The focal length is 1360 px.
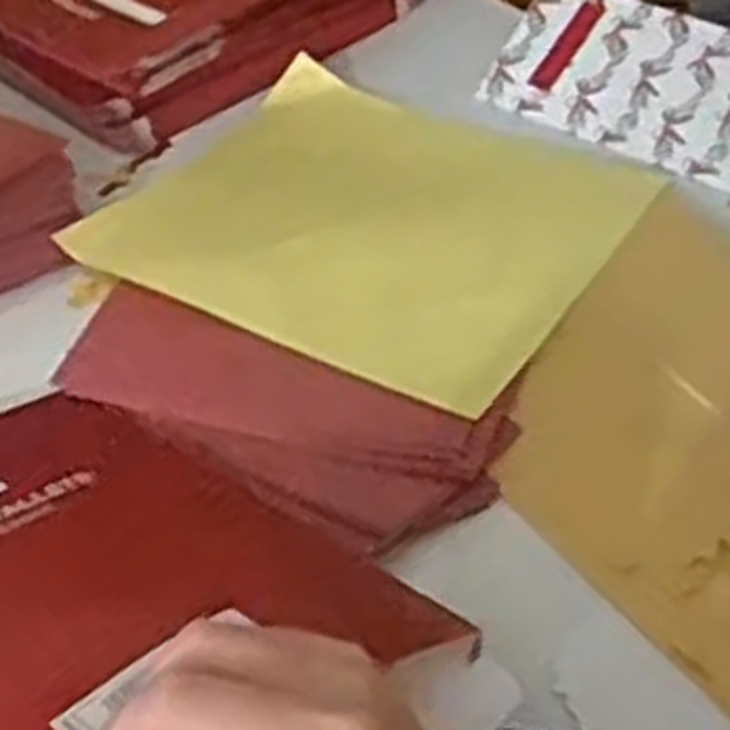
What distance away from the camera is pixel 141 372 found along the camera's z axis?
0.59m

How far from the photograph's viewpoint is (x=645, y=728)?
46.3cm

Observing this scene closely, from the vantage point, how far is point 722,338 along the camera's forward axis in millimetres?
604

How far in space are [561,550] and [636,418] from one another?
0.08m

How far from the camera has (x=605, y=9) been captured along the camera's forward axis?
2.495 feet

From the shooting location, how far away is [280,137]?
73.1cm

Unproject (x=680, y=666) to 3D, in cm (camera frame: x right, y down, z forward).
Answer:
(11.2, 10.7, 47.6)

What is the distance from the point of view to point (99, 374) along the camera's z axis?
0.59 meters

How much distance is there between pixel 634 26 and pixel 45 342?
0.37 m

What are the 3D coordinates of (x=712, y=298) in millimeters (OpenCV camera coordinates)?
(159, -30, 624)

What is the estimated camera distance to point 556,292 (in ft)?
2.07

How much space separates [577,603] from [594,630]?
1.7cm

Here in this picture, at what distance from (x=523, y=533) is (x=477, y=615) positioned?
47mm

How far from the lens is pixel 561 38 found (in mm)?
767

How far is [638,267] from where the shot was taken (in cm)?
64.0

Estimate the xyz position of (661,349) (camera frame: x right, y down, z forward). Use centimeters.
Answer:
(13.1, -0.7, 59.9)
